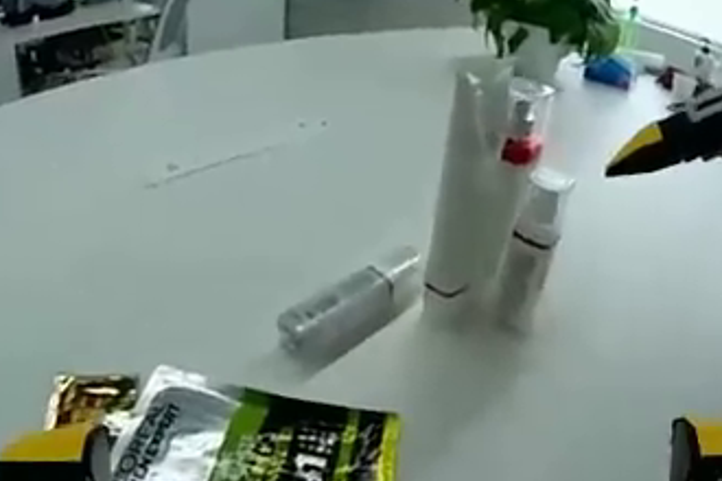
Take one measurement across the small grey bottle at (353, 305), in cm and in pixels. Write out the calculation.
Physical size ~ 4.5 cm
Edge pixels: (339, 280), (371, 335)
Apparent size = sqrt((371 - 339)**2 + (335 - 280)**2) = 64 px
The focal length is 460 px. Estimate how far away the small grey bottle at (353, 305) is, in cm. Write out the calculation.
Depth = focal length * physical size / apparent size = 460 * 4.5 / 64 = 32.3 cm
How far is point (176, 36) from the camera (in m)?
1.878
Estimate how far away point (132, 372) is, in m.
0.263
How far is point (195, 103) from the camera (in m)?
0.713
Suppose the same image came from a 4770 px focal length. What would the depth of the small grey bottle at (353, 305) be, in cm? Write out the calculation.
Depth = focal length * physical size / apparent size = 4770 * 4.5 / 64 = 335.4 cm
